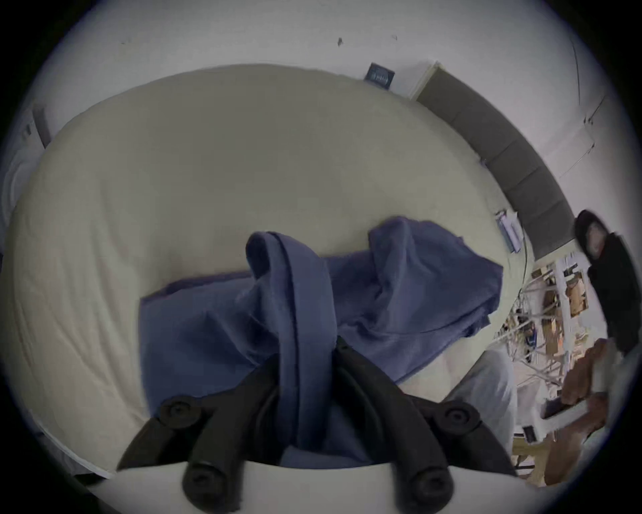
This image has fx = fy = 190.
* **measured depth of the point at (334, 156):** 255mm
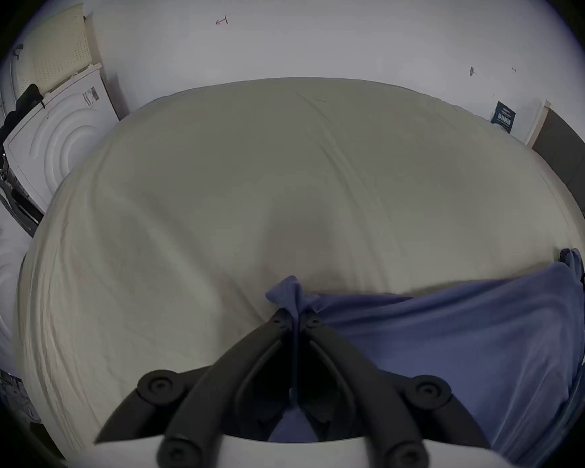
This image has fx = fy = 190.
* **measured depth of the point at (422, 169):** 178mm
